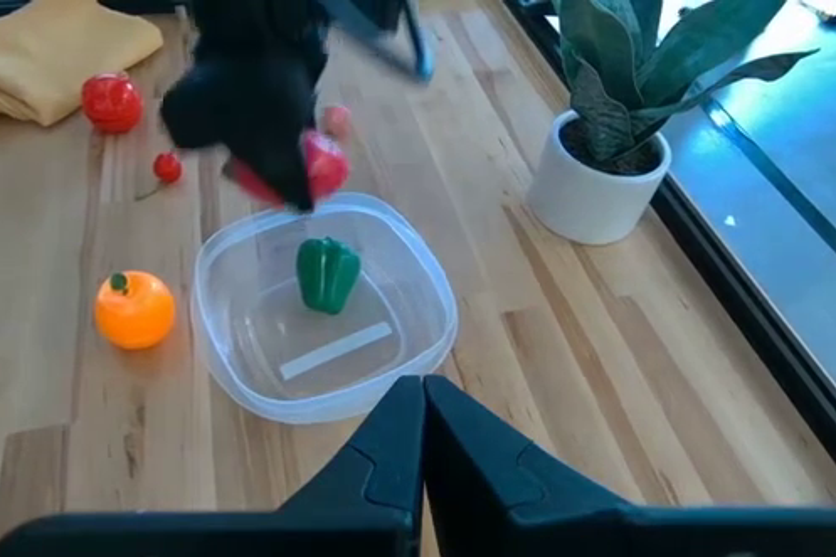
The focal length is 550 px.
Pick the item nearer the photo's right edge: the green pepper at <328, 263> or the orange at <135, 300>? the green pepper
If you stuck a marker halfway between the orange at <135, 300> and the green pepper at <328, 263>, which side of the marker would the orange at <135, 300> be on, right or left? left
